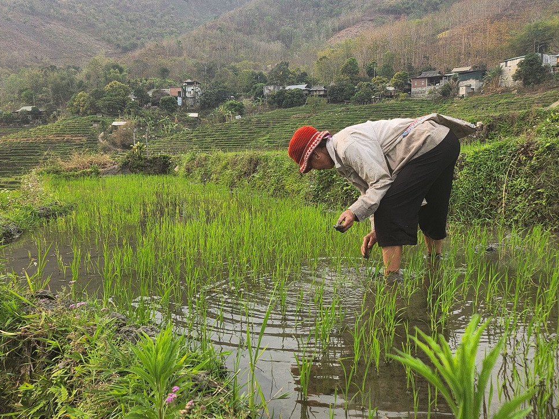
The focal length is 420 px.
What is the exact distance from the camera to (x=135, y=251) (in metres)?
3.76

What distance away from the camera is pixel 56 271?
3.12 metres

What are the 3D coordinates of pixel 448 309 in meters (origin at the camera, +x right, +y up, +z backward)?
(0.83, -0.49, -2.04)

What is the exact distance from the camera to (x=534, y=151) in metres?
4.59

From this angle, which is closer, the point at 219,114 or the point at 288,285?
the point at 288,285

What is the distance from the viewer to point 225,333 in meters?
1.98

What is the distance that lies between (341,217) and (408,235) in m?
0.41

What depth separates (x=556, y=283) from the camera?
223 cm

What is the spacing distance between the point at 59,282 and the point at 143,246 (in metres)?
0.92

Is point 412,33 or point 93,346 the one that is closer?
point 93,346

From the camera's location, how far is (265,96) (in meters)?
53.1

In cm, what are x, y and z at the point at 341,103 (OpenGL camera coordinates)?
(696, 1191, -4652)

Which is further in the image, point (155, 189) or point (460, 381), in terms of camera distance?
point (155, 189)

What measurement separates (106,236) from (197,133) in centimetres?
3265

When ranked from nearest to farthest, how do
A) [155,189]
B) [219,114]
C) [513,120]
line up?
[155,189], [513,120], [219,114]

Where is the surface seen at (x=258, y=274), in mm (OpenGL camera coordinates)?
(-149, -463, -2962)

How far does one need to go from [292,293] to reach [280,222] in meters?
1.80

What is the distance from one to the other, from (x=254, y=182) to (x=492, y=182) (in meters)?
5.68

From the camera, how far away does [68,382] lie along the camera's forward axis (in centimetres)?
137

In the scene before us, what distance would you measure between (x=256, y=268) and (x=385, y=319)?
1.18 m

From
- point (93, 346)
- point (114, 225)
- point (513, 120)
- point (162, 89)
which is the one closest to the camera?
point (93, 346)

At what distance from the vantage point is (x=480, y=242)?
3.70 m

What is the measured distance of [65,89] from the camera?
55.8 metres
